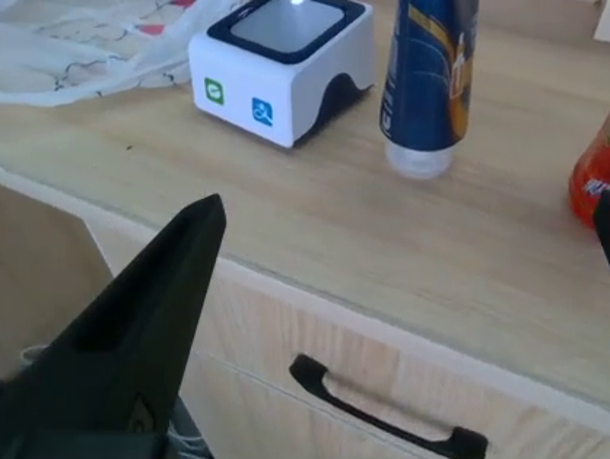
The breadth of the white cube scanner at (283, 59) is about 14.3 centimetres.
